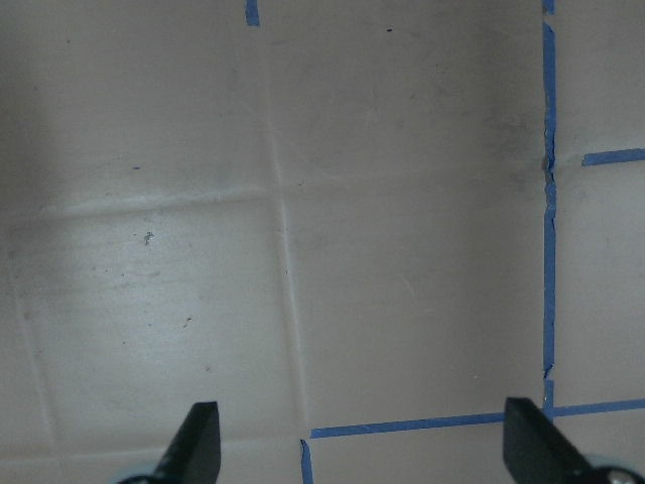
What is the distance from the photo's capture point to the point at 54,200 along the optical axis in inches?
15.74

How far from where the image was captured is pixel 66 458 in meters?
0.450

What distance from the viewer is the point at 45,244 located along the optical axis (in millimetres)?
407

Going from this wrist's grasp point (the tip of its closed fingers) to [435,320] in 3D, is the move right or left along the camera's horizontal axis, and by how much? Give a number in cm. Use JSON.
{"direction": "right", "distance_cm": 8.9}

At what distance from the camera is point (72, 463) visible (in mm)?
451

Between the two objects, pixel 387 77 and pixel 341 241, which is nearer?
pixel 387 77

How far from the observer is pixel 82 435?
1.460ft

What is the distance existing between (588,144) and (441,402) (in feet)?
0.858

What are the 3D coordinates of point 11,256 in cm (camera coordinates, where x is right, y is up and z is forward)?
(-27.4, -1.1, 40.9)

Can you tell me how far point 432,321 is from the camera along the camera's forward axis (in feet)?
1.385

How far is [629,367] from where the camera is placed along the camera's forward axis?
0.431 meters

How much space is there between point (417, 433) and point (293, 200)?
0.821 feet

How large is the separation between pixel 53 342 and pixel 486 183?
41.0 cm

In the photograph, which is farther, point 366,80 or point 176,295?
point 176,295

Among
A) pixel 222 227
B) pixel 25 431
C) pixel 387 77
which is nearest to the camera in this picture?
pixel 387 77

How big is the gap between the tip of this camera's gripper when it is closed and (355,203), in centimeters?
25.8

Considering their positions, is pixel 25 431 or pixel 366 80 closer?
pixel 366 80

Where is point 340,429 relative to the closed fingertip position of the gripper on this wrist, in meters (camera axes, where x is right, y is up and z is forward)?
(0.003, -0.118, 0.284)

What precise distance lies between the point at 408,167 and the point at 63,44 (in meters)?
0.298

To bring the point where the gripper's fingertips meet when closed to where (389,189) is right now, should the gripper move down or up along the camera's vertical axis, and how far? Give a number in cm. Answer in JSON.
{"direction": "up", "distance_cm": 10.4}

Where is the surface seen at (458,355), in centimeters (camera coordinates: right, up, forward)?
(12.3, -10.2, 42.9)

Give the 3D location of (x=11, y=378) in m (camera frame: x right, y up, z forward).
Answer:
(-0.290, -0.125, 0.432)

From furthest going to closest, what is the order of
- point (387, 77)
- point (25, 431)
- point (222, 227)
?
point (25, 431) > point (222, 227) > point (387, 77)

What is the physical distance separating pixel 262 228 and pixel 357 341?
0.134 meters

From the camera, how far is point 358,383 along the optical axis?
1.426ft

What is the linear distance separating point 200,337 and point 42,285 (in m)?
0.146

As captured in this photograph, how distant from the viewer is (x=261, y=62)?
1.239 feet
